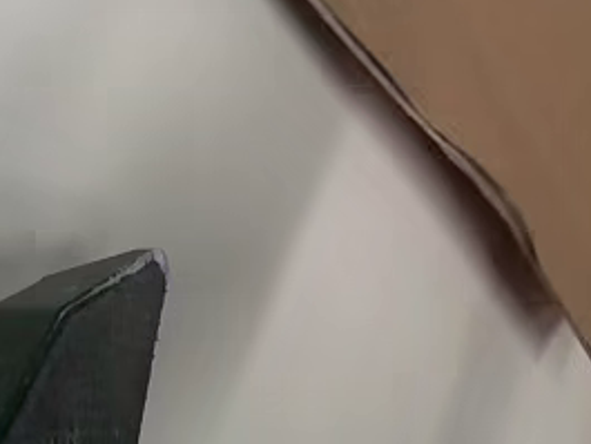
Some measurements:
camera range gap pixel (420, 244) over pixel (215, 313) ... 4.0 centimetres
camera range gap pixel (210, 199) over pixel (143, 313) ... 3.5 centimetres
pixel (436, 32) depth value ... 15.7 centimetres
depth reading for pixel (324, 126) ... 14.4 centimetres
Distance (pixel (324, 126), pixel (420, 244)) ... 3.5 centimetres
lens-to-pixel (326, 70) distance ... 14.3 centimetres
true distance pixel (326, 70) to pixel (215, 313) ... 4.4 centimetres
